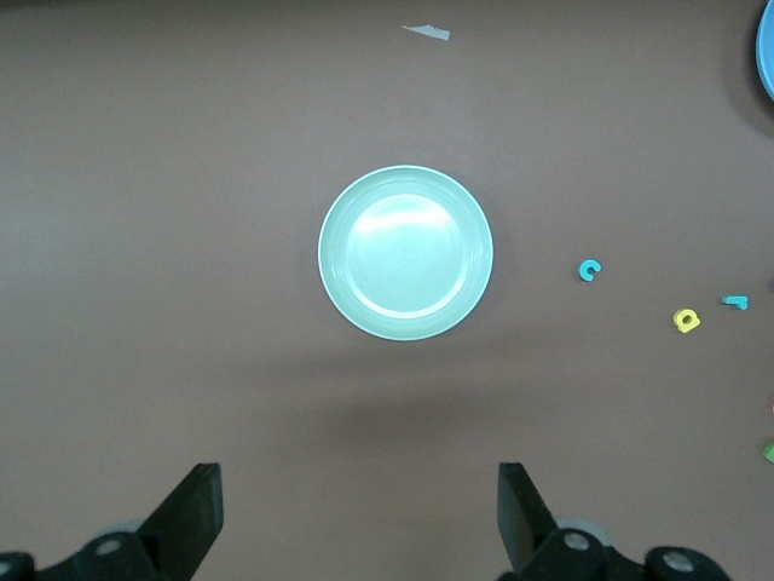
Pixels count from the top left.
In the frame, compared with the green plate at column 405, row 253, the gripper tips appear lower.
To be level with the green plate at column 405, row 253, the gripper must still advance 39.5 cm.
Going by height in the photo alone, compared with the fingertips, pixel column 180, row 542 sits lower.
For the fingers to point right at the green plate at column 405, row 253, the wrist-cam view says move up.
